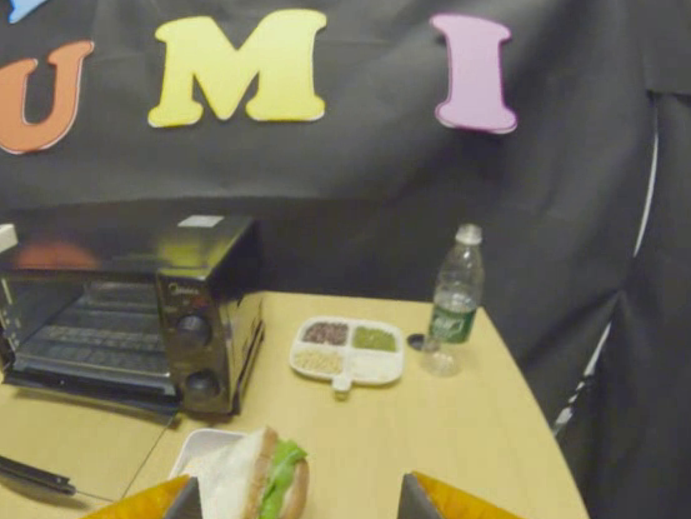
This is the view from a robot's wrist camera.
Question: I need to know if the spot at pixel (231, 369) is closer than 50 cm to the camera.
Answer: yes

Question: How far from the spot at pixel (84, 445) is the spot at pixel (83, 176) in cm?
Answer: The spot at pixel (84, 445) lies at a distance from the spot at pixel (83, 176) of about 66.6 cm.

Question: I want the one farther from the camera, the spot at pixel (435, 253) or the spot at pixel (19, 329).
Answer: Between the spot at pixel (435, 253) and the spot at pixel (19, 329), the object deeper in the scene is the spot at pixel (435, 253).

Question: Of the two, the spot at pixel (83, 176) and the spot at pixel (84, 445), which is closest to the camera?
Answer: Between the spot at pixel (83, 176) and the spot at pixel (84, 445), the one more in the foreground is the spot at pixel (84, 445).

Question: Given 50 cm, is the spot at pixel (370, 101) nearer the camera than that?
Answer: no

